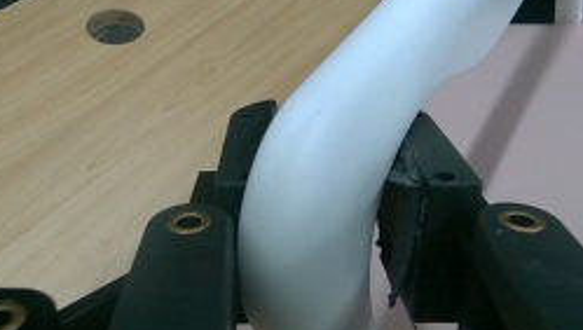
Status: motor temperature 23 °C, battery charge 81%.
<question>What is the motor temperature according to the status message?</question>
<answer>The motor temperature is 23 °C.</answer>
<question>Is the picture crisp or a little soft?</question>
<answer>A little soft</answer>
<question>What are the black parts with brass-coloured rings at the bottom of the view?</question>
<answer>Parts of the gripper</answer>
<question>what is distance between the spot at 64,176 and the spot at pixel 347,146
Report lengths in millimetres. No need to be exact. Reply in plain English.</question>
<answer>A string stretched from the spot at 64,176 to the spot at pixel 347,146 would measure 313 mm.</answer>
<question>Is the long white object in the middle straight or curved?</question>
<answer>Curved</answer>
